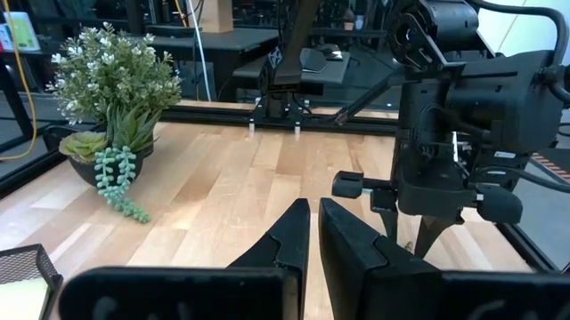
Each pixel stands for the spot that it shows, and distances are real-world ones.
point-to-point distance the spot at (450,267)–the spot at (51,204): 21 inches.
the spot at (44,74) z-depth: 114 inches.
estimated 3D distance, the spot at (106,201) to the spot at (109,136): 4 inches.
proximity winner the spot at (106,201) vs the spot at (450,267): The spot at (450,267).
